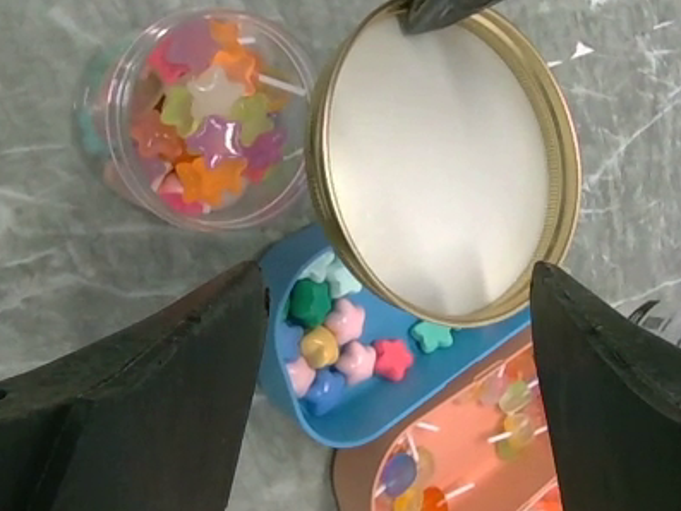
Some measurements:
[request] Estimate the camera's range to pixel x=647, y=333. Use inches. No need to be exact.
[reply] 4 inches
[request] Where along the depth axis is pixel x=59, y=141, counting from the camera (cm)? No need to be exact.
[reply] 28 centimeters
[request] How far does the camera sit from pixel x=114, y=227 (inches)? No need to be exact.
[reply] 12 inches
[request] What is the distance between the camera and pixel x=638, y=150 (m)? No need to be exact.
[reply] 0.50 meters
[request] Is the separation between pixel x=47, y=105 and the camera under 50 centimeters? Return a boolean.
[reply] true
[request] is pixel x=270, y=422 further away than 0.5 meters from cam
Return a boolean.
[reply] false
